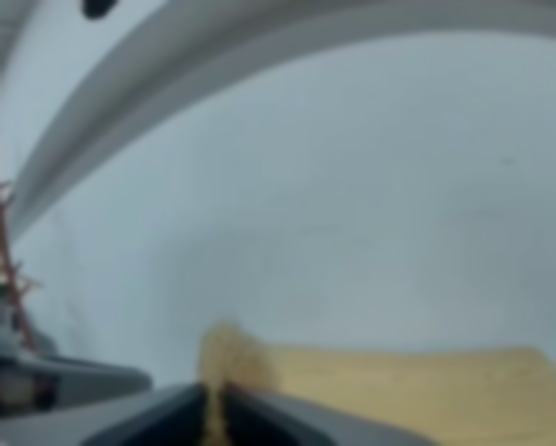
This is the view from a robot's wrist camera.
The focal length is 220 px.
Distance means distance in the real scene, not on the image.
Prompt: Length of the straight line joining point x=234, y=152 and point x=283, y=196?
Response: approx 14.1 centimeters

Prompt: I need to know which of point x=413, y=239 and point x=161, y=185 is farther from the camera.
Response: It would be point x=161, y=185.

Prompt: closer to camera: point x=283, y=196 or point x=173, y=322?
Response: The nearer one is point x=283, y=196.

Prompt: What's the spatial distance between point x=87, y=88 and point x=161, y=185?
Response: Looks like 36.0 centimeters.

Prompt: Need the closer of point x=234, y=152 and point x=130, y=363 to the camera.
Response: Point x=234, y=152 is nearer the lens.

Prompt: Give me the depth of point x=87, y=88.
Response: The depth is 45.0 centimeters.

